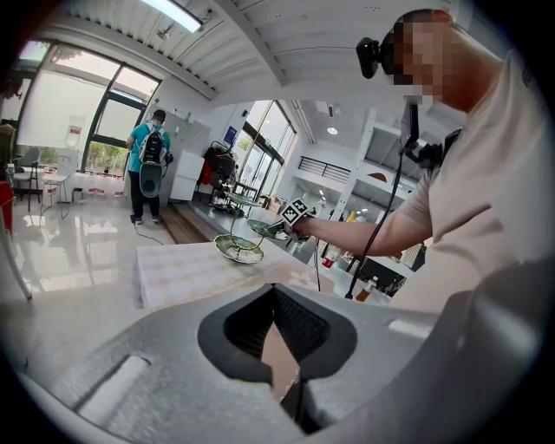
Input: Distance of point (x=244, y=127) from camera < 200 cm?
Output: No
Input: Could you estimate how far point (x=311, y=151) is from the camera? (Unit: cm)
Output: 659.2 cm
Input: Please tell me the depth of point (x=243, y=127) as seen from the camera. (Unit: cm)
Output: 371.9 cm
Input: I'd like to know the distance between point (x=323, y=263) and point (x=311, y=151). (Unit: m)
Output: 7.081 m
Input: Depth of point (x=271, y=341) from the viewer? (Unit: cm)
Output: 26.8 cm
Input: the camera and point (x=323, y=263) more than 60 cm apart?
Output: Yes
